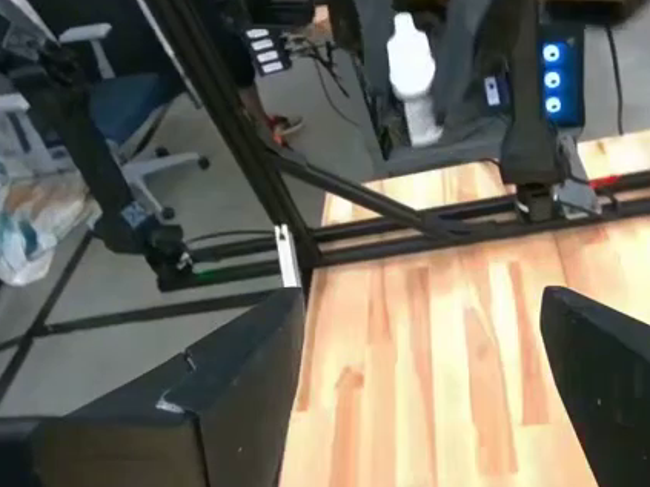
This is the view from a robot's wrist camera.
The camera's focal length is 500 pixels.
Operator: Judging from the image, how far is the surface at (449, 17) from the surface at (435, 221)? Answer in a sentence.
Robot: The distance of the surface at (449, 17) from the surface at (435, 221) is about 562 mm.
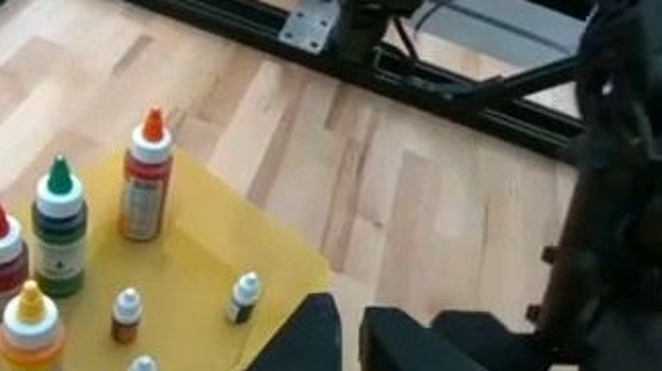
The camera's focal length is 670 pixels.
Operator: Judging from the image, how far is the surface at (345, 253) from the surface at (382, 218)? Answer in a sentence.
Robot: The distance of the surface at (345, 253) from the surface at (382, 218) is about 63 mm.
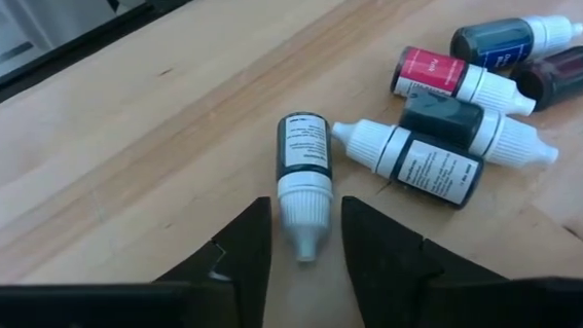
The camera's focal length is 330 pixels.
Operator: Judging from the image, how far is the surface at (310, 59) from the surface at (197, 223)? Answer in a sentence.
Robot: The distance of the surface at (310, 59) from the surface at (197, 223) is about 88 mm.
